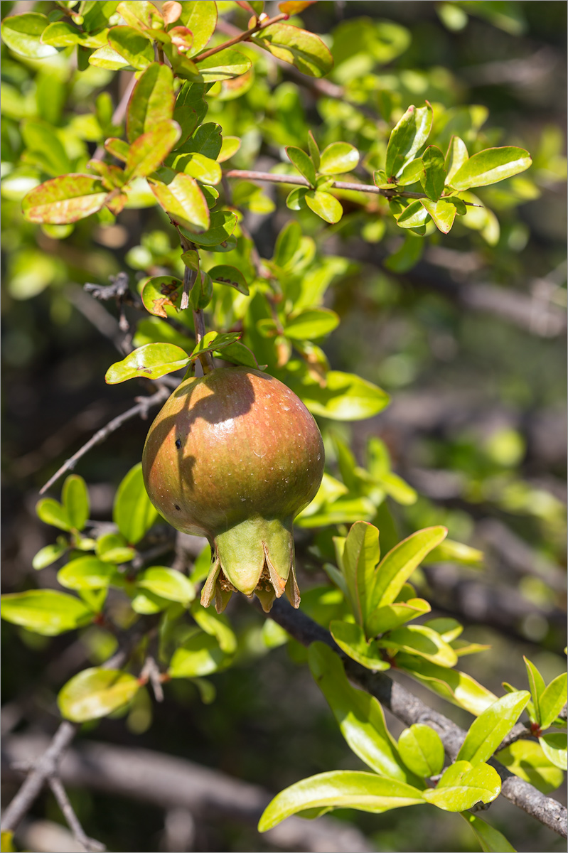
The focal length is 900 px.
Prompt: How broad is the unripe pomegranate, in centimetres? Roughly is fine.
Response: 6 cm

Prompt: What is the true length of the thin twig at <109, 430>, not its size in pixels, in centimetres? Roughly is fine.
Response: 7 cm

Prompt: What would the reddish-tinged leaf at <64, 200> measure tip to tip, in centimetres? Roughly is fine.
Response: 3 cm

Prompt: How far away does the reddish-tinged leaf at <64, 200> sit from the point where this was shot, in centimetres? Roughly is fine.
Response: 30 cm

